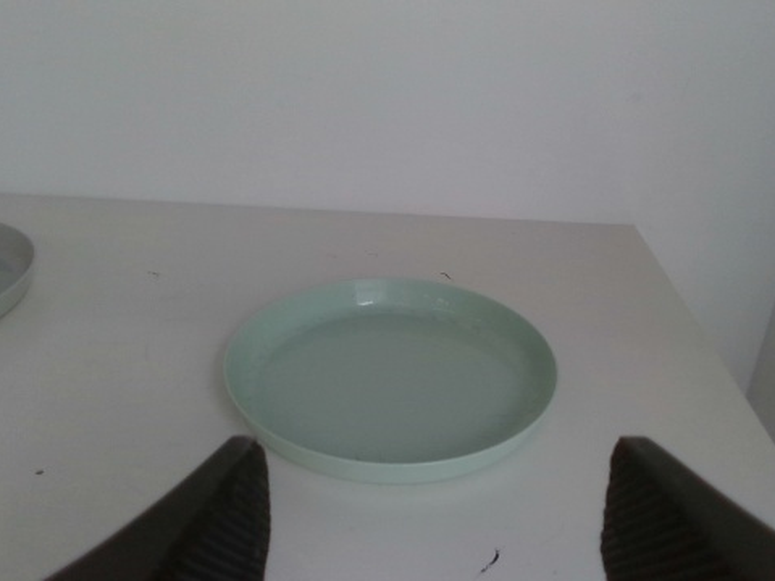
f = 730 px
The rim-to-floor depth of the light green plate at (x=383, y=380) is 1.7 cm.
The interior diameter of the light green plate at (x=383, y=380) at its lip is 18.0 cm.
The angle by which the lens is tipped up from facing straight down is 62°.
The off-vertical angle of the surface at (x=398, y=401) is 89°.
